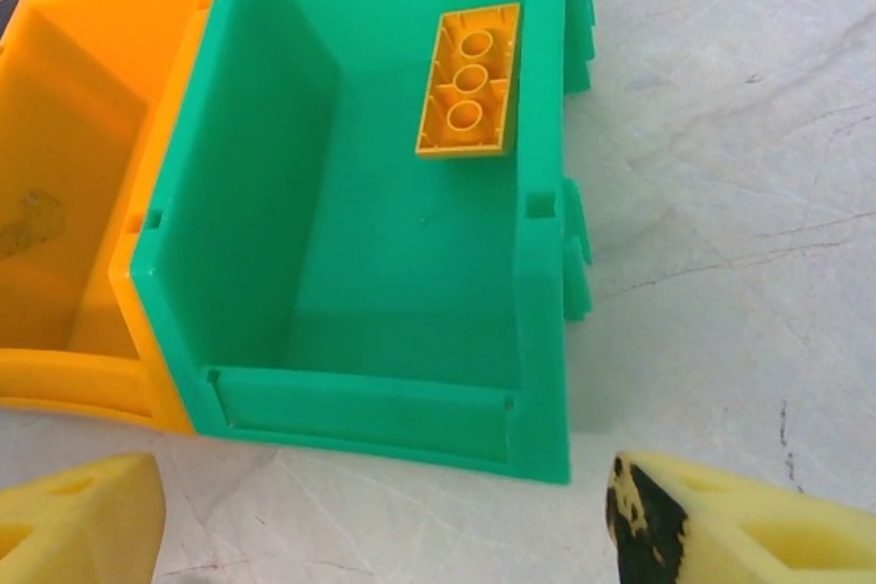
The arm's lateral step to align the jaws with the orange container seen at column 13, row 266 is 16 centimeters left.
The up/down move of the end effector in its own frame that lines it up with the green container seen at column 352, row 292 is 5 centimeters down.
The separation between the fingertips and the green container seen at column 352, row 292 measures 15 centimeters.
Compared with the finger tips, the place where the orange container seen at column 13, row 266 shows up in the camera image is higher.
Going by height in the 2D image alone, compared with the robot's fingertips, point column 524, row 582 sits lower.
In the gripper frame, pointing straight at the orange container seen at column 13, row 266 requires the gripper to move down.
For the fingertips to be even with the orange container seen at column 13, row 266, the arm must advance 17 centimeters.
